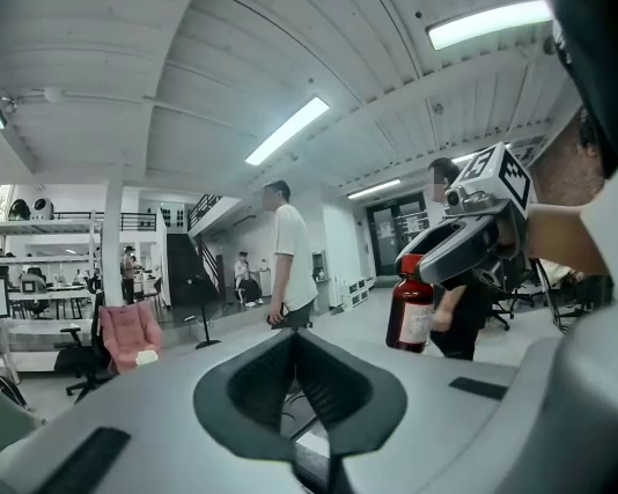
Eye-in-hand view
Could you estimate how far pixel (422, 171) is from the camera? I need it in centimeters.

Around 361.9cm.

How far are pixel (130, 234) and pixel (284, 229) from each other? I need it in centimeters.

Around 836.6cm.

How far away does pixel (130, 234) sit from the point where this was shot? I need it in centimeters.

Around 522.2cm.

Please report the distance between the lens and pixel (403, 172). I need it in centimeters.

Around 331.5cm.

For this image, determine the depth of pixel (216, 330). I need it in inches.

Around 106.9in.

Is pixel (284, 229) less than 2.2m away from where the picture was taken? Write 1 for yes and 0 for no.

1

